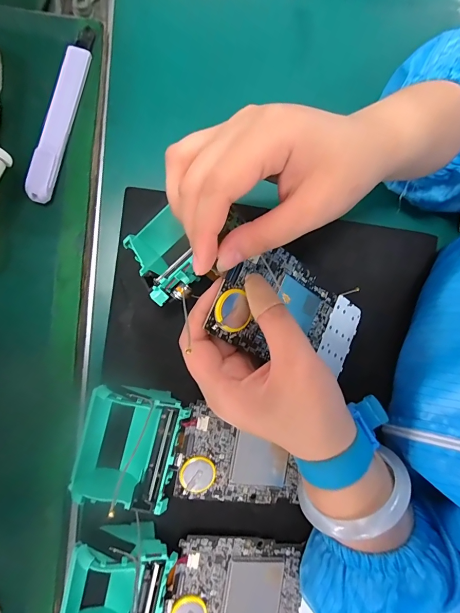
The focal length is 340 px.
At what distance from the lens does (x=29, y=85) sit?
242mm

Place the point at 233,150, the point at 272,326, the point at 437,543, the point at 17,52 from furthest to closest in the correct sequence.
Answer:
1. the point at 17,52
2. the point at 437,543
3. the point at 272,326
4. the point at 233,150

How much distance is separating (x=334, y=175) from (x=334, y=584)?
0.235 m

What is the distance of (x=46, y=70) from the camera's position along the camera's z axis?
0.244 metres

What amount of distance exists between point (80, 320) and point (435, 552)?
264 mm

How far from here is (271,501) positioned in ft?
0.804

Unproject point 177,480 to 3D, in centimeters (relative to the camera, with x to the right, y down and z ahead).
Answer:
(-3.6, 12.0, 23.2)

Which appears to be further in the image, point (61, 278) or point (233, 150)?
point (61, 278)

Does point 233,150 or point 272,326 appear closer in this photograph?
point 233,150

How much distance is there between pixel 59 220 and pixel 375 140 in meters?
0.206

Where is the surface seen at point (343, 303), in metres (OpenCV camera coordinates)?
(0.084, -0.002, 0.252)

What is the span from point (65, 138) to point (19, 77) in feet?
0.198

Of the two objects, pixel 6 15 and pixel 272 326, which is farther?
pixel 6 15

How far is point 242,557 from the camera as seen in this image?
0.234 meters

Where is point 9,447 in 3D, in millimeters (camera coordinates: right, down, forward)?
(-148, 95, 226)

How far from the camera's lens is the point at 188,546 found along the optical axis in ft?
0.748

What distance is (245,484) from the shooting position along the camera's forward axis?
24.0 cm

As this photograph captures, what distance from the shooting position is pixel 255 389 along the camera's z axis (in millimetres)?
179

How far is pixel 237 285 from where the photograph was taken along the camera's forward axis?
0.195m

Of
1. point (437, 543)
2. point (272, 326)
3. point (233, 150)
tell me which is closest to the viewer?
point (233, 150)

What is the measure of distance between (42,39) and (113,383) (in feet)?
0.819

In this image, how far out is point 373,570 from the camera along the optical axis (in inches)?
7.70

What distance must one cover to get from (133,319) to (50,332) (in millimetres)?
56
